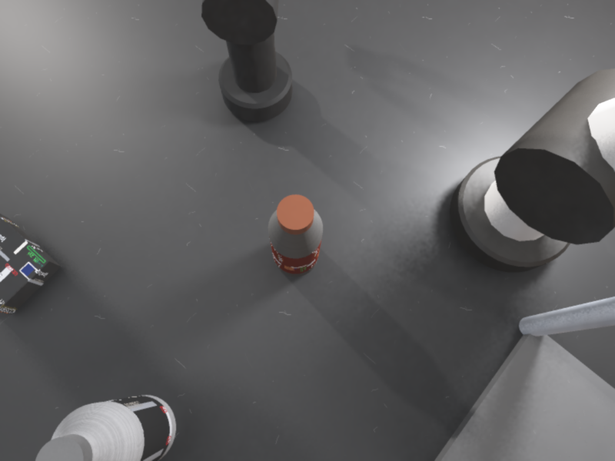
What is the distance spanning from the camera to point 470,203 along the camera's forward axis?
1.531 feet

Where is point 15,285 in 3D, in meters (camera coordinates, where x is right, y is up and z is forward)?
(-0.292, -0.055, 0.439)

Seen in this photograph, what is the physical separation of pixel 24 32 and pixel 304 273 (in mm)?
477

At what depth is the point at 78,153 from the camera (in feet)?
1.681

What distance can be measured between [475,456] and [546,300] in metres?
0.179

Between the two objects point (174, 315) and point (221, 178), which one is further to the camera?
point (221, 178)

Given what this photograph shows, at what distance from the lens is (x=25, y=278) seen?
441 mm

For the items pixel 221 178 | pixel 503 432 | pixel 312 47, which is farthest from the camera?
pixel 312 47

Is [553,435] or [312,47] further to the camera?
[312,47]

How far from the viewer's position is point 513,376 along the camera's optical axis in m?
0.435

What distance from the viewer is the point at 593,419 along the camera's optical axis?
0.424 meters

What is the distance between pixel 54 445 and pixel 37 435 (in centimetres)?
18.4

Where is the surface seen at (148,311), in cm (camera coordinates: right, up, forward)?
(-16.6, -8.5, 45.9)

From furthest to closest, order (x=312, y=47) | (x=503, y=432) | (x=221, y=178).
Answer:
(x=312, y=47) → (x=221, y=178) → (x=503, y=432)

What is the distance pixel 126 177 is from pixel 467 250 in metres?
0.393

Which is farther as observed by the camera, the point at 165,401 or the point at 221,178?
the point at 221,178

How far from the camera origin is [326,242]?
0.486 metres

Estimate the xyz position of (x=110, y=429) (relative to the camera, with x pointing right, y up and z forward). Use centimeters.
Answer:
(-14.0, -14.1, 31.2)

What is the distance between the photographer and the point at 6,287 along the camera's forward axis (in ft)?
1.437

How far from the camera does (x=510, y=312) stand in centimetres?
46.8

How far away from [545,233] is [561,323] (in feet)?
0.275

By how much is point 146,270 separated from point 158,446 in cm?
17.8

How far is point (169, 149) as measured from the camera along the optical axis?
0.517m
